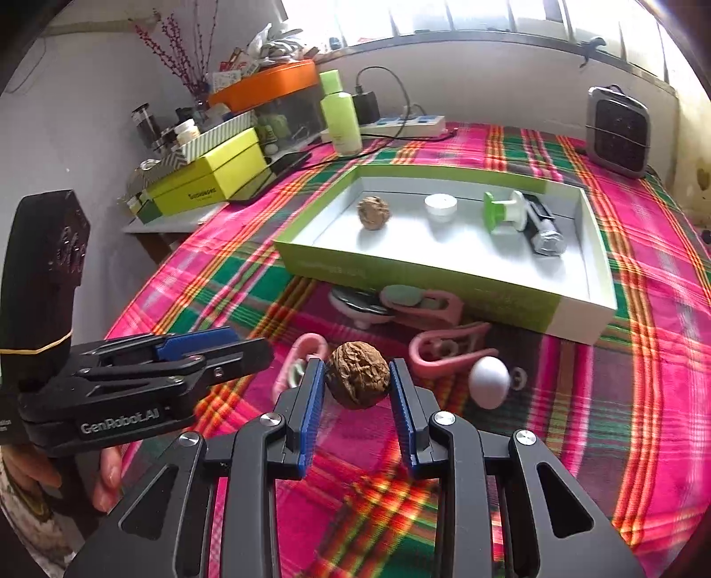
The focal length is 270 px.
depth at the green tray at pixel (573, 319)	11.5 cm
more remote of the spot at pixel (329, 276) and the brown walnut at pixel (357, 379)	the spot at pixel (329, 276)
estimated depth of the green bottle at pixel (340, 115)	36.4 cm
the green-and-white spool at pixel (503, 211) depth	18.9 cm
